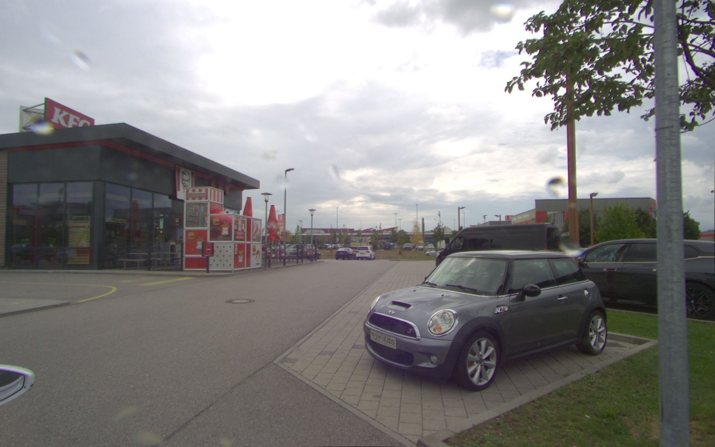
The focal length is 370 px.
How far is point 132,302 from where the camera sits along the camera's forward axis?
28.7 feet

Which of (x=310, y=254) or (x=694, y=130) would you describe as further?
(x=310, y=254)

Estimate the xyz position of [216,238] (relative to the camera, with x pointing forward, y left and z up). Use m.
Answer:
(17.11, 6.64, -0.39)

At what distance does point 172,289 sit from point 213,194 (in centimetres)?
680

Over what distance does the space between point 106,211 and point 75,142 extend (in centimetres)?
342

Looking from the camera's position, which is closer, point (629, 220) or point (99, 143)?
point (99, 143)

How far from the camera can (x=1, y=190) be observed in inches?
711

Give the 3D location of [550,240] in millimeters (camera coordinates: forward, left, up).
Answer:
(17318, -9117, -437)

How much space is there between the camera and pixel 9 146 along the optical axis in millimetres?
17754

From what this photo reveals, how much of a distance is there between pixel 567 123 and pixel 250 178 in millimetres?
28363

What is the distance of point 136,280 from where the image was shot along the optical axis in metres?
13.3

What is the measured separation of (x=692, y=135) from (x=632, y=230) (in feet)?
110

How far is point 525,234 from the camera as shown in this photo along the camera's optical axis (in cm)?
1795

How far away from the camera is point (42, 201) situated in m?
17.9

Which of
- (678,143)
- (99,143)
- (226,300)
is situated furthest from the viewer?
(99,143)

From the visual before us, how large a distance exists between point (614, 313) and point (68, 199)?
22113 mm

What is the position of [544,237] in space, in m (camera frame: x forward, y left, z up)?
(17.34, -8.86, -0.31)

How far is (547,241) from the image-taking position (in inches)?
671

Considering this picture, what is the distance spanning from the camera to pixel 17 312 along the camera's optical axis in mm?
7271

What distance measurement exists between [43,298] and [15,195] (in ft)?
45.8

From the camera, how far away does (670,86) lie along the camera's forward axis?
6.92 feet

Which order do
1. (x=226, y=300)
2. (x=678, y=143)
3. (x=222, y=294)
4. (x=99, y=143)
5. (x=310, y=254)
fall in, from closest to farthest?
(x=678, y=143) → (x=226, y=300) → (x=222, y=294) → (x=99, y=143) → (x=310, y=254)

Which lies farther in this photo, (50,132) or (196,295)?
(50,132)
